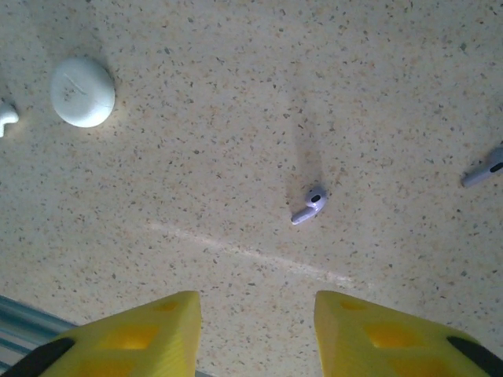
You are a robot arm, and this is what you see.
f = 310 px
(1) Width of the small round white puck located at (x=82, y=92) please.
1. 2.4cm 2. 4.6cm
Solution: 2.
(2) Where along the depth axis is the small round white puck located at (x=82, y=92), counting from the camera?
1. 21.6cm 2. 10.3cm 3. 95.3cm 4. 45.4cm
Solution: 1.
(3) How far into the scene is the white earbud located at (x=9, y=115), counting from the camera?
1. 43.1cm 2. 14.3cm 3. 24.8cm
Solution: 3.
